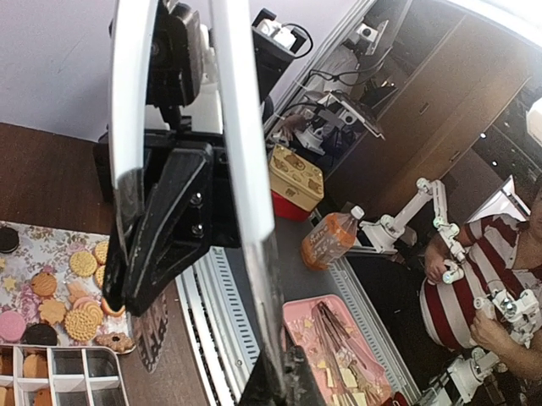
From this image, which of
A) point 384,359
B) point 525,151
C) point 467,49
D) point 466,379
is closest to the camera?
point 384,359

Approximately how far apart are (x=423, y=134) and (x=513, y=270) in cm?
199.2

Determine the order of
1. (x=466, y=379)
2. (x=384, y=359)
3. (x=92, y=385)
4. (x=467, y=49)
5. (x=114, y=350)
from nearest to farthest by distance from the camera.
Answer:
(x=92, y=385), (x=114, y=350), (x=384, y=359), (x=466, y=379), (x=467, y=49)

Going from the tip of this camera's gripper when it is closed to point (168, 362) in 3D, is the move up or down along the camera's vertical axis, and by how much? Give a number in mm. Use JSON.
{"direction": "down", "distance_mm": 177}

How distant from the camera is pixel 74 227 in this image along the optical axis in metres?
0.42

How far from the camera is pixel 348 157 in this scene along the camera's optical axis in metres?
3.00

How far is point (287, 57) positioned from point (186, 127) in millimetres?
88

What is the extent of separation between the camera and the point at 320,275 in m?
0.75

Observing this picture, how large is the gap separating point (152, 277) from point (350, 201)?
2933 mm

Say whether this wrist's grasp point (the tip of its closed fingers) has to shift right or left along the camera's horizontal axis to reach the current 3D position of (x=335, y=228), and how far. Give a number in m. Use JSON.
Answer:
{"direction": "right", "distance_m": 0.137}

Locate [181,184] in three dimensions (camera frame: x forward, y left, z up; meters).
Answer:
(0.125, 0.044, 0.012)

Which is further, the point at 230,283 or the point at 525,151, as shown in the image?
the point at 525,151

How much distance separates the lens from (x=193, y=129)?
0.615ft

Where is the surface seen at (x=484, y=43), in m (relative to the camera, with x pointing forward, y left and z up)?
(1.870, -1.926, 1.571)

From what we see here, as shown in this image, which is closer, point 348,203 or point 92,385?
point 92,385

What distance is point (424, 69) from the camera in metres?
2.37

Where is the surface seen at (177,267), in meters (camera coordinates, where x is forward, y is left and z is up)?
(0.142, 0.053, -0.029)

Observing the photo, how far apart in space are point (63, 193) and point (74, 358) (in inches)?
12.70

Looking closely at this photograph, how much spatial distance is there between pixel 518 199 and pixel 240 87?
3.36 metres

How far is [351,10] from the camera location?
62.7 cm

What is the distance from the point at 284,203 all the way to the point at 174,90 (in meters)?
0.69

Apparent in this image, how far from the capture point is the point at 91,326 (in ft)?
1.02

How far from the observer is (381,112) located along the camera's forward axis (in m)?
2.73

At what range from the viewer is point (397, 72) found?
10.956 feet

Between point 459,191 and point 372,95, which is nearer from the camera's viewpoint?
point 372,95

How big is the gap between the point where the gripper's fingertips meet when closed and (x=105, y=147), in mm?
138

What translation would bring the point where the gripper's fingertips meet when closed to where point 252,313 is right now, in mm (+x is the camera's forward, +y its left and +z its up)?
(443, 52, -147)
